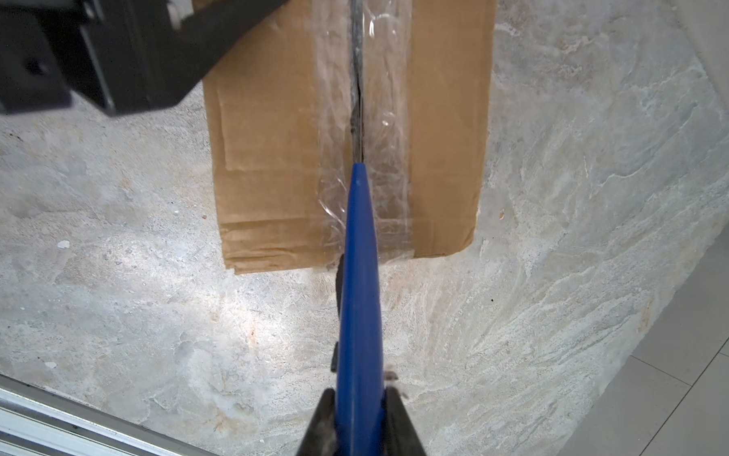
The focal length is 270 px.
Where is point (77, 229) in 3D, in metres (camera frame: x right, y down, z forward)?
(-0.253, 0.001, 0.232)

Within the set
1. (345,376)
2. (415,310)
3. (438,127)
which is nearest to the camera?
(345,376)

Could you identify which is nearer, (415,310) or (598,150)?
(415,310)

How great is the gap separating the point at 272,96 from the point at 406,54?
6.2 cm

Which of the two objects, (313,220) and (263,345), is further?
(263,345)

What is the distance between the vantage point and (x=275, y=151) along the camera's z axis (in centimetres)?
11.9

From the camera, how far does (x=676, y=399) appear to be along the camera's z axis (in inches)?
16.37

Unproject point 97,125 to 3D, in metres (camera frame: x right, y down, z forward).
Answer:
(-0.225, -0.081, 0.228)

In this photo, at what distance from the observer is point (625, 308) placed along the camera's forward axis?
1.363 ft

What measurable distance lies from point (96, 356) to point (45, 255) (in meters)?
0.098

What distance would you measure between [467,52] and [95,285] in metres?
0.338

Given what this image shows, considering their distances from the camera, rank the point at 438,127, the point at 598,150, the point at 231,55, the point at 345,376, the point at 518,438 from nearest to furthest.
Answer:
the point at 345,376 < the point at 231,55 < the point at 438,127 < the point at 598,150 < the point at 518,438

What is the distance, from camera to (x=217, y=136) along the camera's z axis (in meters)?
0.114

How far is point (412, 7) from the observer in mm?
126

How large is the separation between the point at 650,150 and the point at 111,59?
0.542 m

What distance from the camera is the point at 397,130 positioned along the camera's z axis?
0.132 meters

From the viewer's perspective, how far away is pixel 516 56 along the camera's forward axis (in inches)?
12.47

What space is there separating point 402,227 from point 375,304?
0.197 feet

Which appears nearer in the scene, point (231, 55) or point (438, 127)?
point (231, 55)

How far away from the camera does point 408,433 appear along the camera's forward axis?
6.3 centimetres

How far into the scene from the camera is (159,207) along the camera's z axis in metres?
0.246

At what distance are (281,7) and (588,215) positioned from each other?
42.4 centimetres

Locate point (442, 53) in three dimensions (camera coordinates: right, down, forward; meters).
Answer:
(0.035, -0.073, 0.131)
